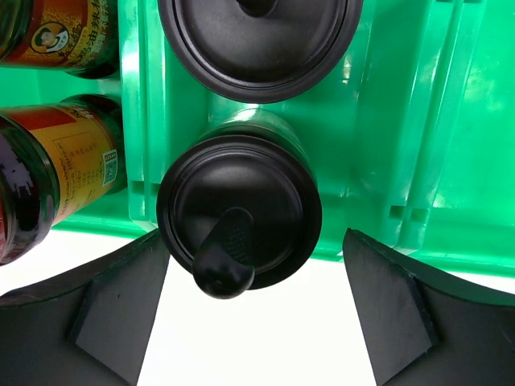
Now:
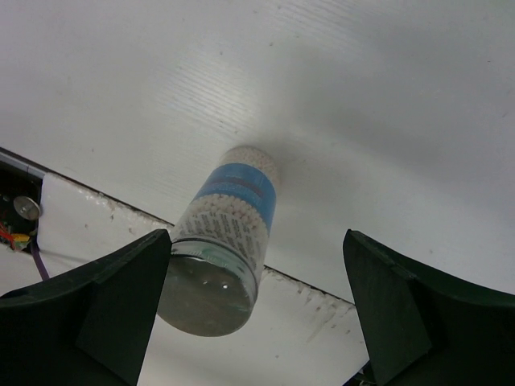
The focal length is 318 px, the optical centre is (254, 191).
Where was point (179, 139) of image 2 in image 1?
out of view
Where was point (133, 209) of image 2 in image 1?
out of view
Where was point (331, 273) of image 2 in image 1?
out of view
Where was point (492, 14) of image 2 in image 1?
hidden
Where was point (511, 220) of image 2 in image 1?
out of view
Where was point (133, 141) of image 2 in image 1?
out of view
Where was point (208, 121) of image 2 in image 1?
out of view
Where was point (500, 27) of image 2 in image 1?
hidden
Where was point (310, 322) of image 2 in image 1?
out of view
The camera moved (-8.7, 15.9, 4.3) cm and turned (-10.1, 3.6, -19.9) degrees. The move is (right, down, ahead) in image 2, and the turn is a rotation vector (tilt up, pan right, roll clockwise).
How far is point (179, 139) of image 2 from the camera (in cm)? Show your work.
Same point in image 1: out of view, so can't triangulate
Estimated depth ≈ 28.4 cm
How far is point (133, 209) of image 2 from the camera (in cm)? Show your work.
Same point in image 1: out of view, so can't triangulate
Estimated depth ≈ 32.8 cm
